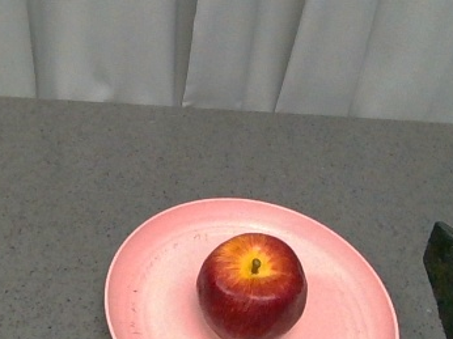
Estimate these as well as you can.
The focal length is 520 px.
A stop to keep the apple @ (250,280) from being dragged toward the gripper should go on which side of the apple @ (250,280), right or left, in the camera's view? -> Left.
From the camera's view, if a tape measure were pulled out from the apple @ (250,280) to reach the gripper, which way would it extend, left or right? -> Left.
